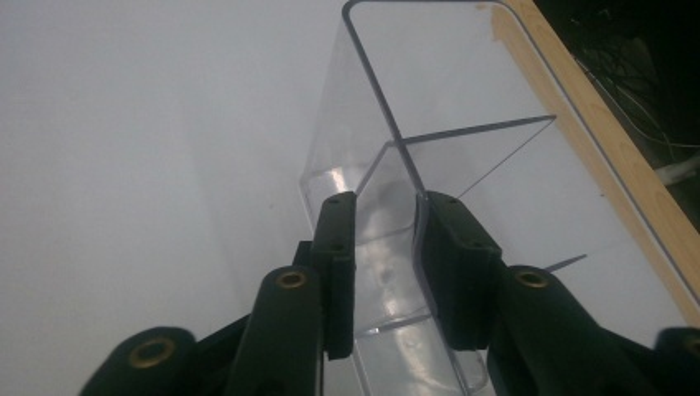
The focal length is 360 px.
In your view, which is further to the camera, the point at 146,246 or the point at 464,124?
the point at 464,124

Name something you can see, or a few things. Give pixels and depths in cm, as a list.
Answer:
- organizer [430, 124]: 22.9 cm

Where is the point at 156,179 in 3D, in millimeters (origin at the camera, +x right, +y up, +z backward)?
(-92, 9, -169)

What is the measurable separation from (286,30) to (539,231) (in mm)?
202

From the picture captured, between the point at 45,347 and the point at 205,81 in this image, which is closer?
the point at 45,347

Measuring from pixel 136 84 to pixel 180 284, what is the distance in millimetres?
109

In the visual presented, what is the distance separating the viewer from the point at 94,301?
142 mm

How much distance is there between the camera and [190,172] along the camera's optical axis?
17.5 centimetres

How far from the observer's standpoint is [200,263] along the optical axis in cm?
15.9

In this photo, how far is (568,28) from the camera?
4.592 ft

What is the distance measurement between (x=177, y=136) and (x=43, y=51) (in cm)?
8.0

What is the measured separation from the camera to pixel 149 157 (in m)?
0.172

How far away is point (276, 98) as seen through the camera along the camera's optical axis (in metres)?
0.206

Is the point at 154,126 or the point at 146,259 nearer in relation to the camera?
the point at 146,259

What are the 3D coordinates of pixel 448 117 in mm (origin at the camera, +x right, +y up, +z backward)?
(65, 52, -236)

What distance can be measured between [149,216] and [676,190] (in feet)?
5.869

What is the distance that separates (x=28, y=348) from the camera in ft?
0.429

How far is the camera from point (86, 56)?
186 millimetres
